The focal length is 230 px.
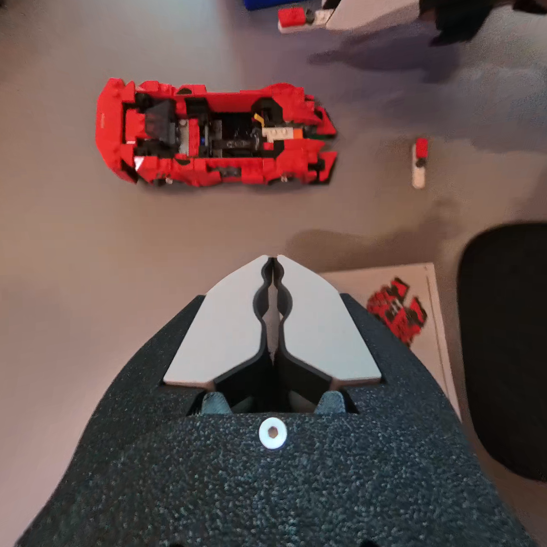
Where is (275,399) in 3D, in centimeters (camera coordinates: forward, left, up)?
(17.2, -0.2, -9.5)

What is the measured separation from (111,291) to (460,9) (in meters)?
0.277

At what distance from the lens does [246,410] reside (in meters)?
0.170

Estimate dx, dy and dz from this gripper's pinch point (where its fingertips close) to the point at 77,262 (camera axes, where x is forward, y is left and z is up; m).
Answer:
(0.034, 0.152, 0.000)

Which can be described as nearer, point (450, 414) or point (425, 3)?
point (450, 414)

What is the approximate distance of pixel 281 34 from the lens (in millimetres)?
201

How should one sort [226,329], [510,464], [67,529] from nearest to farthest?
[67,529]
[226,329]
[510,464]

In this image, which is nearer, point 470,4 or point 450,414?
point 450,414

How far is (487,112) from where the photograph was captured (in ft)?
0.652

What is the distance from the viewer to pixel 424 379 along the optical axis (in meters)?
0.064

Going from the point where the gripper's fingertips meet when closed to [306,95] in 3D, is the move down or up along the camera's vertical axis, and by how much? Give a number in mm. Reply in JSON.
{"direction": "up", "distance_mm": 129}

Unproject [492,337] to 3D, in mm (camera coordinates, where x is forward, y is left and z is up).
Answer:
(164, -157, -46)

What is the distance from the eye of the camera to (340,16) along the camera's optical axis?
140 millimetres

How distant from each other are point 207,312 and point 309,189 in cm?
14.3

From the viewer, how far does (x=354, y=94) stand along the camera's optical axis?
0.649 ft

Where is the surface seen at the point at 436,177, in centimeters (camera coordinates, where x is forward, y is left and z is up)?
(19.2, -13.7, 8.0)

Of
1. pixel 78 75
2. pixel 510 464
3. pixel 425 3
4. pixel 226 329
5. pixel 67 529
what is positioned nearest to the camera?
pixel 67 529

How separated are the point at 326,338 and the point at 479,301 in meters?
0.164

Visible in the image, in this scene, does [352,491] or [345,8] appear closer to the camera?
[352,491]

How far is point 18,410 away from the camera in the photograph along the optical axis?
0.166 m

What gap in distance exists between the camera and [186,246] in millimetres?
182

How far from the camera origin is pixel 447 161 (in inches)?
7.64

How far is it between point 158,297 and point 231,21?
24.7cm

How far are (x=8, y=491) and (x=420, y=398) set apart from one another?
273 millimetres

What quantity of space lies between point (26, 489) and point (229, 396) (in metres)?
0.217

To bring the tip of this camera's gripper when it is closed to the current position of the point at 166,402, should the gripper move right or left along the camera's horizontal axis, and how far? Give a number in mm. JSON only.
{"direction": "left", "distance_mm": 28}

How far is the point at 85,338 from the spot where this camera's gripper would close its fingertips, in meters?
0.155
